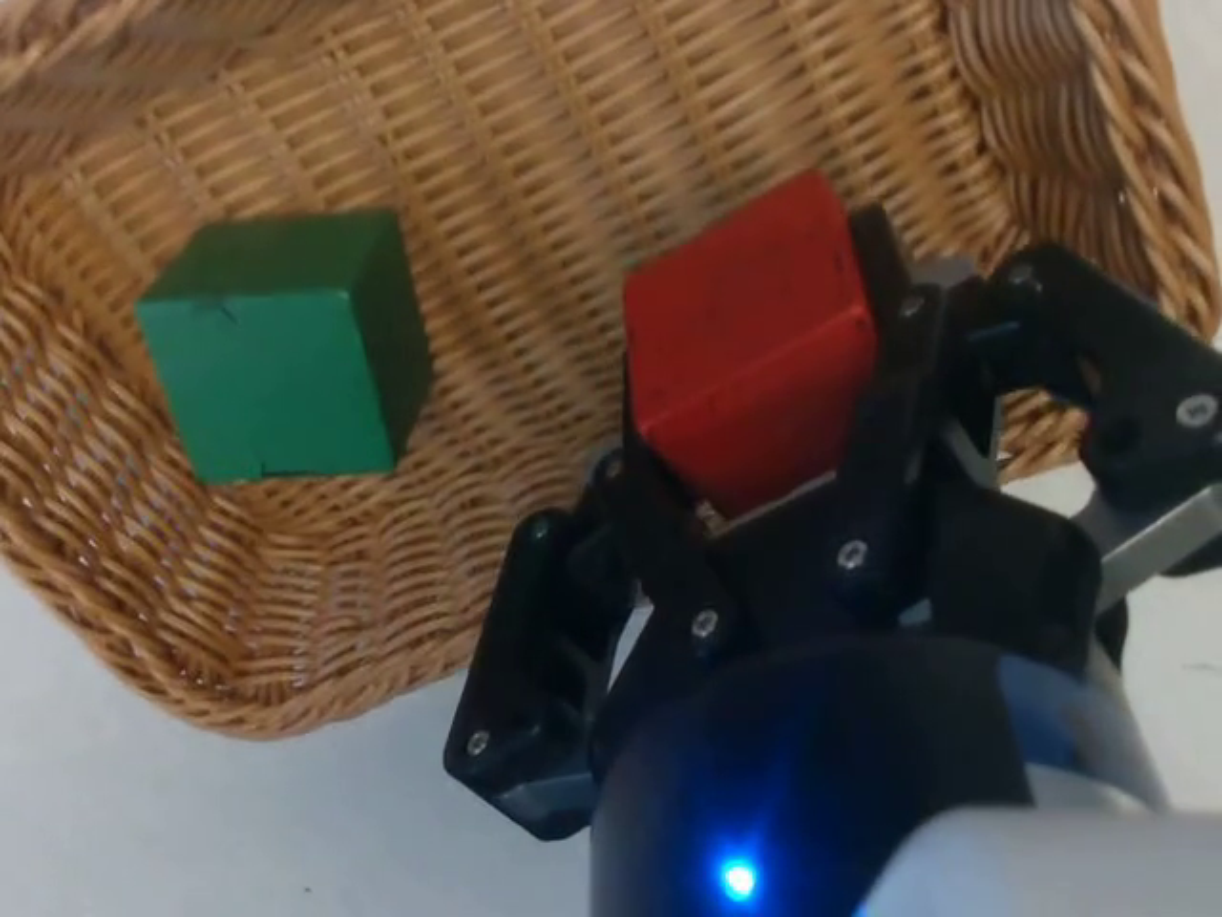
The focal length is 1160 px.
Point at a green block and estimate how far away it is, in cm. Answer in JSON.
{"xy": [289, 344], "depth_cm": 26.6}
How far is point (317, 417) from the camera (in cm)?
27.6
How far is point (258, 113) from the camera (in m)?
0.291
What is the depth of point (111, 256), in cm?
31.4
